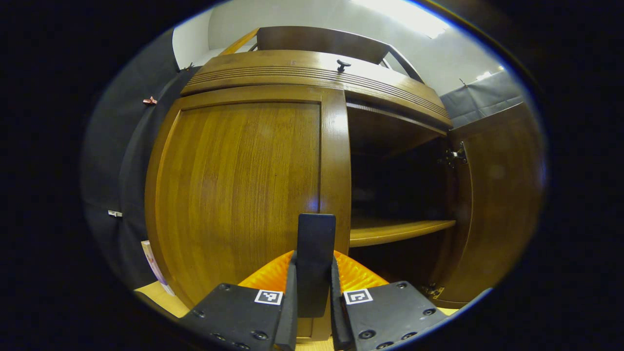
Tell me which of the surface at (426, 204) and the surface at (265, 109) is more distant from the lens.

the surface at (426, 204)

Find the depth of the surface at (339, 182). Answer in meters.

0.166 meters

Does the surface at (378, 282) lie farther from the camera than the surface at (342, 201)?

no

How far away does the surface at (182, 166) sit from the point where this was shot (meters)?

0.146 meters

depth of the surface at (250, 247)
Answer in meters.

0.143 meters

